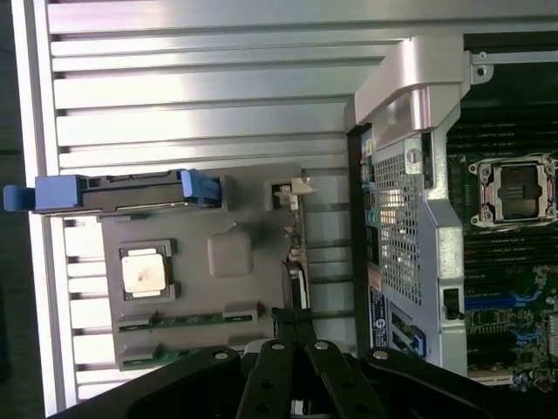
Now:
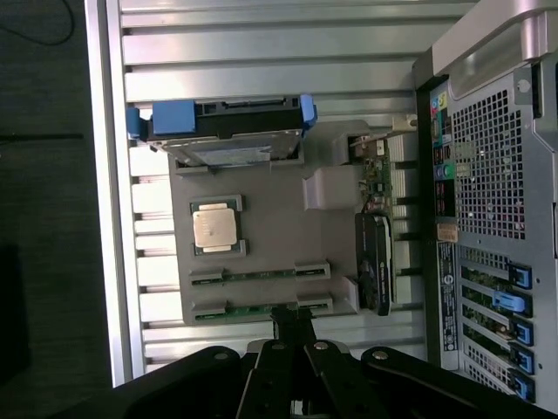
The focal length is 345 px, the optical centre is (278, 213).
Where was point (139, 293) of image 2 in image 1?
[73, 335]
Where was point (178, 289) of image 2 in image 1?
[111, 331]
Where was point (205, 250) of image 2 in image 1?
[134, 295]
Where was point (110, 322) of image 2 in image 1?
[43, 364]
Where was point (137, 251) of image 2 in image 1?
[70, 294]
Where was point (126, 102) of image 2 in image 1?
[58, 146]
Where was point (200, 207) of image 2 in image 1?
[130, 252]
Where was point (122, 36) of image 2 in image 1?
[54, 80]
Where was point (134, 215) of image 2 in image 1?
[67, 258]
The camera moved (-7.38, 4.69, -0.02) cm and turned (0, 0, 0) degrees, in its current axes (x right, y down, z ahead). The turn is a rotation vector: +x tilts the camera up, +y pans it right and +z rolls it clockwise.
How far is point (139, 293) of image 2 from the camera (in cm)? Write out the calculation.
Match in image 1: (73, 335)
Lens distortion: small
With the camera's turn undone = (73, 335) rotated by (0, 0, 0) degrees = (73, 335)
Shift in x = 73 - 139 = -66 px
Pixels from centre = 73 - 278 = -205 px
Depth = (focal length * move right - pixels from centre * move ahead) / shift = (345 * (-7.38) - (-205) * (-0.02)) / (-66) = (-2546.1 - 4.1) / (-66) = -2550.2 / (-66) = 38.6 cm
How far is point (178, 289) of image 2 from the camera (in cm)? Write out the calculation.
Match in image 1: (111, 331)
Lens distortion: small
With the camera's turn undone = (111, 331) rotated by (0, 0, 0) degrees = (111, 331)
Shift in x = 111 - 178 = -67 px
Pixels from centre = 111 - 278 = -167 px
Depth = (focal length * move right - pixels from centre * move ahead) / shift = (345 * (-7.38) - (-167) * (-0.02)) / (-67) = (-2546.1 - 3.34) / (-67) = -2549.44 / (-67) = 38.1 cm
